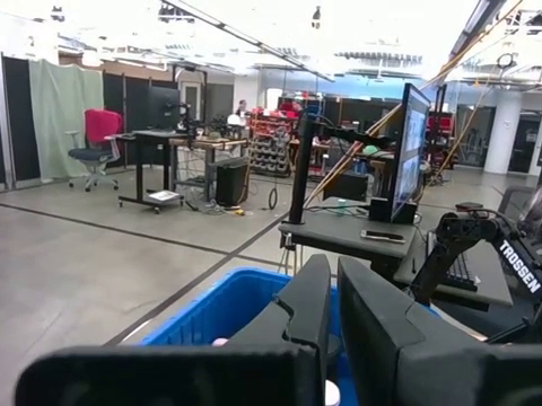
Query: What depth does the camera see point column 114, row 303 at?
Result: approximately 91.8 in
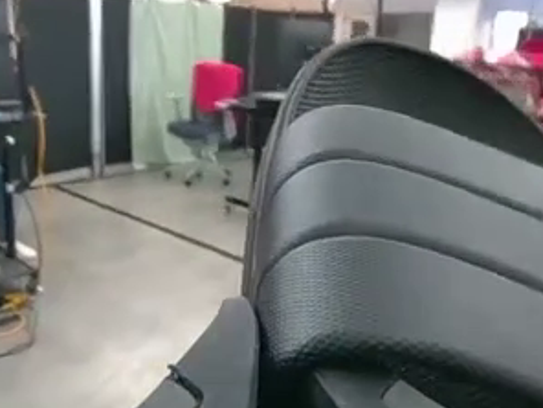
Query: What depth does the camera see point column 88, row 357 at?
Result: approximately 100.6 in
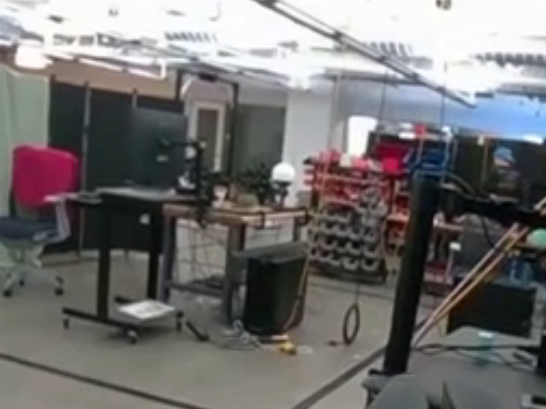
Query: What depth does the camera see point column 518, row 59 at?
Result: approximately 211.3 in
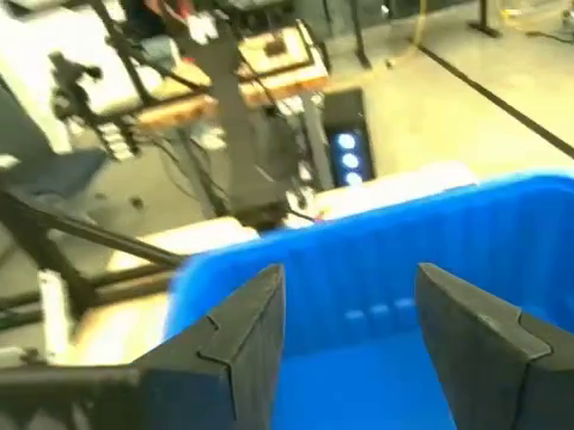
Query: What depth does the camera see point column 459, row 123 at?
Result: approximately 102.1 in
